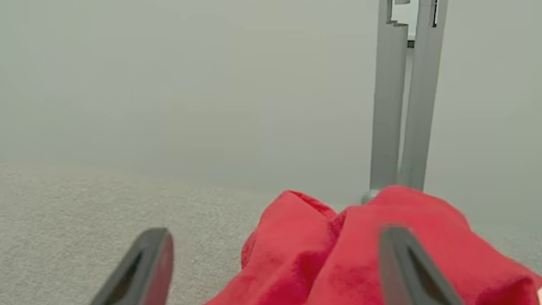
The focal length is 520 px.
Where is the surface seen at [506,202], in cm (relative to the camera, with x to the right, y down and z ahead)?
(30.1, 6.5, 66.5)

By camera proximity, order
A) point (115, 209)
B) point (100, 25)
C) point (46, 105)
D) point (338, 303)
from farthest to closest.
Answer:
point (46, 105) → point (100, 25) → point (115, 209) → point (338, 303)

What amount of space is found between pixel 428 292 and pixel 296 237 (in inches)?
6.00

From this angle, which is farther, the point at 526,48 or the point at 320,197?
the point at 320,197

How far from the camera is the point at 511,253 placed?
36.0cm

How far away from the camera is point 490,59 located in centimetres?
61.9

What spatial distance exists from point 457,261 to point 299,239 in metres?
0.071

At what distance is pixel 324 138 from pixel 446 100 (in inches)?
6.73

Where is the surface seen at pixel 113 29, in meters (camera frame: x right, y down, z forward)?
(-0.242, -0.188, 0.811)

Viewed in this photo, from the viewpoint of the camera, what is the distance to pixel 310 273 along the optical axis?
215 millimetres

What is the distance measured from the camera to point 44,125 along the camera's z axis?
938 millimetres

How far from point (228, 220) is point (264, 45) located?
0.381 m

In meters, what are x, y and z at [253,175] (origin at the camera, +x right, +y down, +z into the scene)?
(-0.027, 0.037, 0.806)

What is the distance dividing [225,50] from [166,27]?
10.0 centimetres

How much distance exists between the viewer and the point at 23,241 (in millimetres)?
381

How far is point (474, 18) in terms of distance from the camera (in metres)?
0.611

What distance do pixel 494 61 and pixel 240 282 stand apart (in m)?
0.493

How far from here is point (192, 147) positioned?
32.75 inches

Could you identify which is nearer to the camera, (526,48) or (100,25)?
(526,48)

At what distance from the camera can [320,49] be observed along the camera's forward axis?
2.297 ft

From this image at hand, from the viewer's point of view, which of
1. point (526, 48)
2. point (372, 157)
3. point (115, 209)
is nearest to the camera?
point (115, 209)

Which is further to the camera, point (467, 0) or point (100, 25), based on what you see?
point (100, 25)

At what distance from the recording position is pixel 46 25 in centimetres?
85.7
